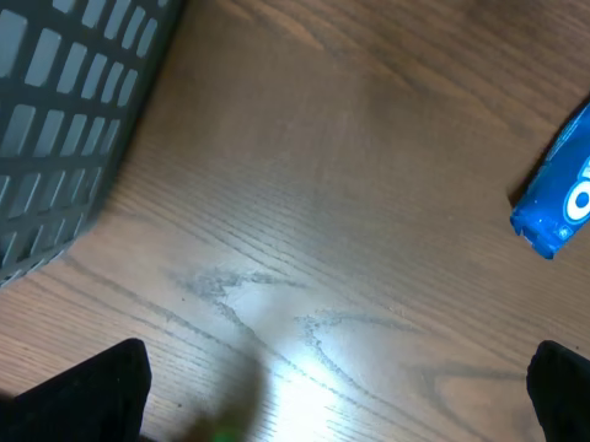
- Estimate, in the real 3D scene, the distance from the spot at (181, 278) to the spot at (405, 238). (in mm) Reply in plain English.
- The real-world distance between the spot at (181, 278) and the spot at (405, 238) is approximately 195mm.
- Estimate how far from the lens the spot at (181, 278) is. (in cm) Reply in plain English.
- From where the picture was taken, the spot at (181, 278) is about 36cm away.
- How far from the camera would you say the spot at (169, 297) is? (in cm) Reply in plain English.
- The z-distance from the camera to the spot at (169, 297) is 36cm.
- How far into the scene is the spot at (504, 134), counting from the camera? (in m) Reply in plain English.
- Relative to the camera, the spot at (504, 134) sits at a depth of 0.31m.
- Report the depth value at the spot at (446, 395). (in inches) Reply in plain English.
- From the lens, the spot at (446, 395) is about 13in away.
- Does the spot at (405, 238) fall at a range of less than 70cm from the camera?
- Yes.
